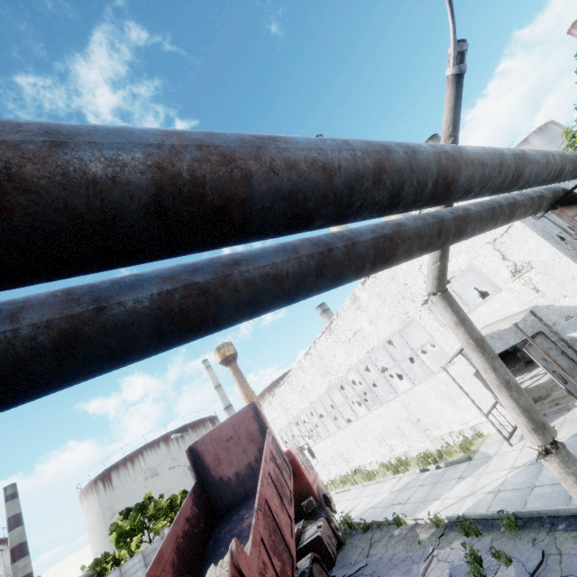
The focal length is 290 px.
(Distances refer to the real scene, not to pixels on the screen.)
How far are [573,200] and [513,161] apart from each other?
23.4 feet

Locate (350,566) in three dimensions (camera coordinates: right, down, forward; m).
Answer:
(1.93, 8.71, 9.04)

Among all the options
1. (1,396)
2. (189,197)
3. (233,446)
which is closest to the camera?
(189,197)

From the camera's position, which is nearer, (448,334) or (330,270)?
(330,270)

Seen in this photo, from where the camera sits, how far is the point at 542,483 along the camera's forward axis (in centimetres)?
680

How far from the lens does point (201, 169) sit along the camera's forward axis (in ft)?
3.96

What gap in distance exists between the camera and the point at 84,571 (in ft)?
136

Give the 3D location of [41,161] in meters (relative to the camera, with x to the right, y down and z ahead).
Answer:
(-0.78, -0.40, 0.91)

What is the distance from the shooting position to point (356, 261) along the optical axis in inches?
113

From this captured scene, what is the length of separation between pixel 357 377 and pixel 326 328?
796 inches

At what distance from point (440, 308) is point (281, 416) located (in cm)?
2280

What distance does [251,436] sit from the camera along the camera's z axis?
1054 cm

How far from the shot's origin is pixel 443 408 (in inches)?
496

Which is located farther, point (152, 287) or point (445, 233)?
point (445, 233)

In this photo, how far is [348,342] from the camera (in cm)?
1622

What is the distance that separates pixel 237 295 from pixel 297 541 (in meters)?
10.3

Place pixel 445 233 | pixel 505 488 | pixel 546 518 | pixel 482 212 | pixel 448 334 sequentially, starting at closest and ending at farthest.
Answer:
pixel 445 233, pixel 482 212, pixel 546 518, pixel 505 488, pixel 448 334

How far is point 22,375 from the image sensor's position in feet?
4.73

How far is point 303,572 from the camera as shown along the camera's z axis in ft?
22.0

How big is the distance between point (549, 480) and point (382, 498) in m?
7.52

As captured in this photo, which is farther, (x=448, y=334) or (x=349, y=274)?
(x=448, y=334)

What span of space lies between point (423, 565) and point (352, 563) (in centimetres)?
326

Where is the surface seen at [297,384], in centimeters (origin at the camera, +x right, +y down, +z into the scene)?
(71, 725, 2178)
